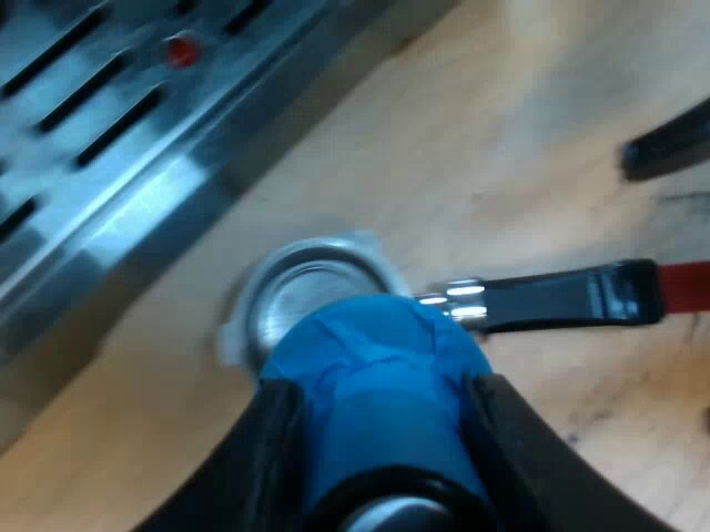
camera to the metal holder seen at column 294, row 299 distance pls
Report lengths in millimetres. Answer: 241
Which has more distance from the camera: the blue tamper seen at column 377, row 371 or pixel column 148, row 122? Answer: pixel column 148, row 122
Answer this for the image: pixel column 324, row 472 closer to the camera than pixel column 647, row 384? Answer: yep
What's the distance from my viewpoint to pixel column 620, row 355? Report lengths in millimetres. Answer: 281
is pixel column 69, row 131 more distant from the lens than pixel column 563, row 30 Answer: nope
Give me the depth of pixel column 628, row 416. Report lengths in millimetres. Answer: 276
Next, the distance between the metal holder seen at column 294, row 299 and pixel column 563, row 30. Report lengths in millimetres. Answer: 177
